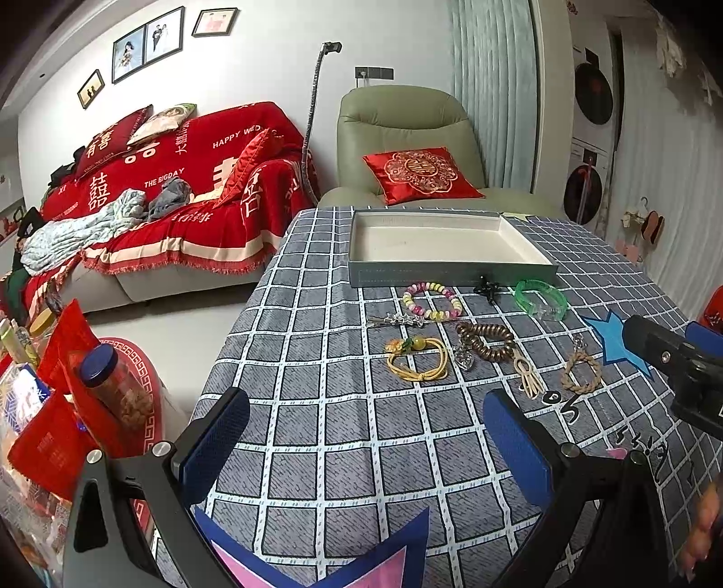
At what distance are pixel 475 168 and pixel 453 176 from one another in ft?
1.24

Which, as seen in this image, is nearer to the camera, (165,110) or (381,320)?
(381,320)

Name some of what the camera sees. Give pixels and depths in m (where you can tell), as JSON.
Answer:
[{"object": "yellow cord bracelet", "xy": [417, 358]}, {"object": "red-covered sofa", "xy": [203, 162], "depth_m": 1.265}, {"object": "braided rope bracelet", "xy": [582, 372]}, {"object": "jar", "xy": [113, 385]}, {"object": "brown bead bracelet", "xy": [485, 340]}, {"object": "pastel bead bracelet", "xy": [433, 300]}]

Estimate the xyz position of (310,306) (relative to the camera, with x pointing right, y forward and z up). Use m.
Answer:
(-0.063, 0.321, 0.004)

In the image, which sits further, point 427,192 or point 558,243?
point 427,192

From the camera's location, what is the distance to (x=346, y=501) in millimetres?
148

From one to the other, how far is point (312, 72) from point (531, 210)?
5.148ft

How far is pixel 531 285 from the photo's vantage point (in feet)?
1.08

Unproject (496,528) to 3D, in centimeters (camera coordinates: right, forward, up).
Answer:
(8.3, 12.1, -13.9)

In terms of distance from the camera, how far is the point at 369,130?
1199 millimetres

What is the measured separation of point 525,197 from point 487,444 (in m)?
1.19

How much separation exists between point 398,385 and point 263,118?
5.489 feet

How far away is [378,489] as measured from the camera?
154 millimetres

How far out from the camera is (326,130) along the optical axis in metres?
1.54

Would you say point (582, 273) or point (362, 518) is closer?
point (362, 518)

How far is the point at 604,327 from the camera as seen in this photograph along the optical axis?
0.26 m

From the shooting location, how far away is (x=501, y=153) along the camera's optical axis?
1197mm

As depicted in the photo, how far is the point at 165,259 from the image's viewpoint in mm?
943
